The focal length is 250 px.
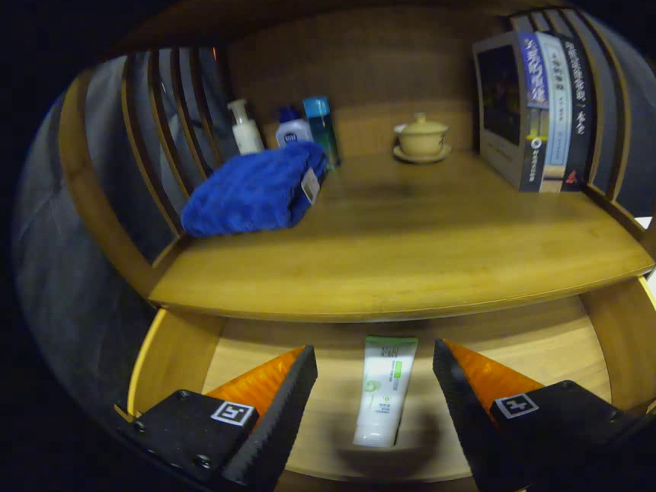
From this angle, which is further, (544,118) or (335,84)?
(335,84)

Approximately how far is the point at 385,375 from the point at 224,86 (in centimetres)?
59.4

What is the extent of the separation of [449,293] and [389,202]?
160mm

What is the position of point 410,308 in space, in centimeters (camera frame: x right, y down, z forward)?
(5.4, 4.9, 15.6)

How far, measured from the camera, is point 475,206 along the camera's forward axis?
0.773ft

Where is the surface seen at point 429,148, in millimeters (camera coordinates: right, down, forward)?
(148, -172, 330)

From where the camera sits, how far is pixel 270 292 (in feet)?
0.666

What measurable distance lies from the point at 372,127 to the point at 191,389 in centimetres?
56.6

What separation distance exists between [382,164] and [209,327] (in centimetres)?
40.1

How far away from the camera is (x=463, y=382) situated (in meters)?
0.083

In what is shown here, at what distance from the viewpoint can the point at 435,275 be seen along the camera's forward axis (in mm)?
173

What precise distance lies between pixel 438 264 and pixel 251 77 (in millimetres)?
509

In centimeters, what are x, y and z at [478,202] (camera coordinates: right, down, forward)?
(16.8, -5.9, 24.1)

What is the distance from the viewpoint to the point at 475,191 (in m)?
0.261

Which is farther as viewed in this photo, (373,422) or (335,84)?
(335,84)

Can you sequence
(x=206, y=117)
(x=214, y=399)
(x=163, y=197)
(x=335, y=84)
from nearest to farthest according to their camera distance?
(x=214, y=399)
(x=163, y=197)
(x=206, y=117)
(x=335, y=84)

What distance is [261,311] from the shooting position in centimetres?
18.8

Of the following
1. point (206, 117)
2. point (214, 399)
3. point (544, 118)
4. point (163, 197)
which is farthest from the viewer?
point (206, 117)

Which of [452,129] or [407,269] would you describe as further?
[452,129]

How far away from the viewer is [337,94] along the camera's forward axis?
0.381 metres

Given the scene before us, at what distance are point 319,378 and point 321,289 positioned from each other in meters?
0.144

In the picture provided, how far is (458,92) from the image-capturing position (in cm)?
32.7

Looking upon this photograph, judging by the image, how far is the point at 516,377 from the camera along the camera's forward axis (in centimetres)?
7.2
